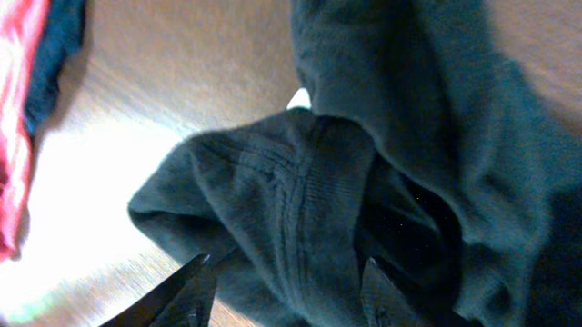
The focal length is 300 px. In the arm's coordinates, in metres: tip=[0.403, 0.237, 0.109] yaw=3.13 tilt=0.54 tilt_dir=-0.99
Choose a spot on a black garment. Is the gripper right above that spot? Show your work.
Black garment: pixel (61, 42)
Where the gripper would land: (295, 262)
Gap right in the picture ≈ -0.261 m
Gap up in the picture ≈ 0.149 m
Picture right, in the arm's axes = (cos(yaw), sin(yaw)) = (cos(3.13), sin(3.13)) = (-1.000, 0.012)
Picture up, in the arm's axes = (-sin(yaw), cos(yaw)) = (-0.012, -1.000)
Move = gap right × picture right + gap up × picture up = -0.261 × (-1.000, 0.012) + 0.149 × (-0.012, -1.000) = (0.259, -0.152) m
New position = tip + move = (0.403, 0.237) + (0.259, -0.152) = (0.662, 0.085) m
Length of the move = √(0.259² + (-0.152)²) = 0.300 m
Lined up (within 0.02 m)? 0.300 ≥ 0.02, so no
